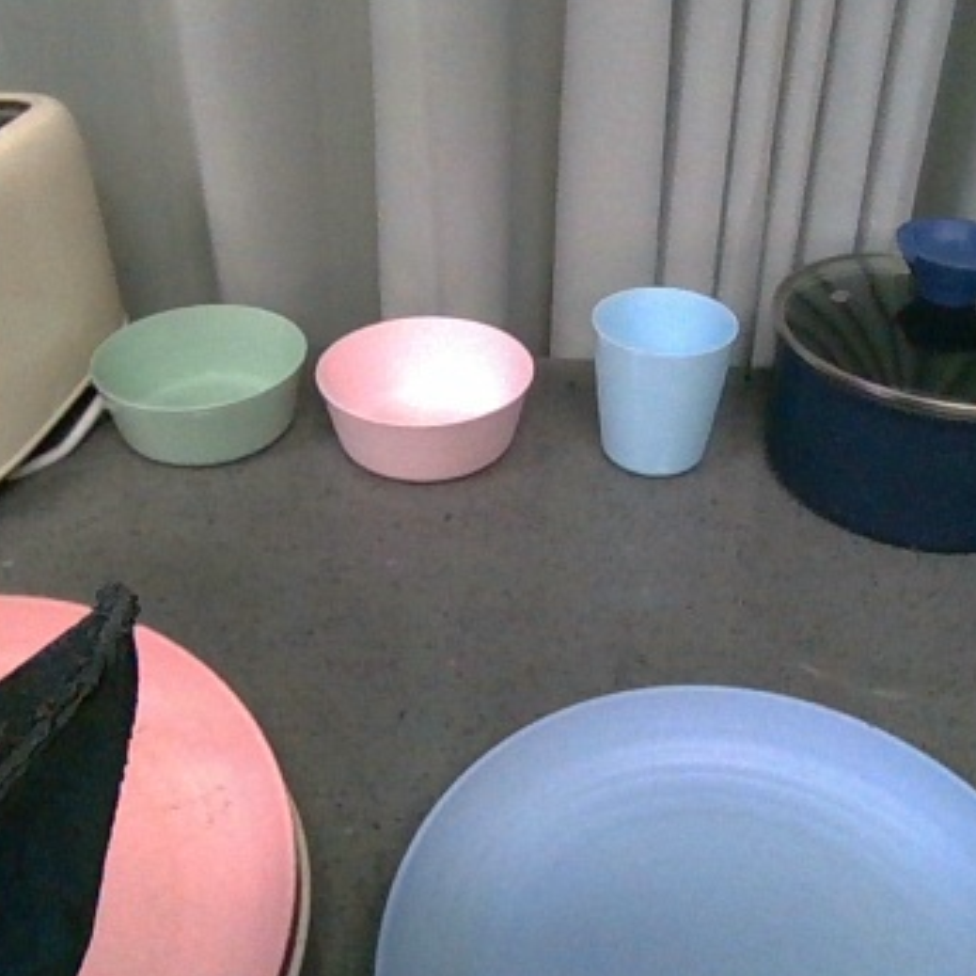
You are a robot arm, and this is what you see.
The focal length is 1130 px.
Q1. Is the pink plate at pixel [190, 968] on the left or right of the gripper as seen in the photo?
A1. Left

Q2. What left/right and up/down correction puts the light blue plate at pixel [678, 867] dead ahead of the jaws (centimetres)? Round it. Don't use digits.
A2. Right five centimetres / down twenty-seven centimetres

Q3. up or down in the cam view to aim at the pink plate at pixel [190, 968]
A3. Down

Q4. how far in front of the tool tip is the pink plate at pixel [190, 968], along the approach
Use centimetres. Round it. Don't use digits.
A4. Thirteen centimetres

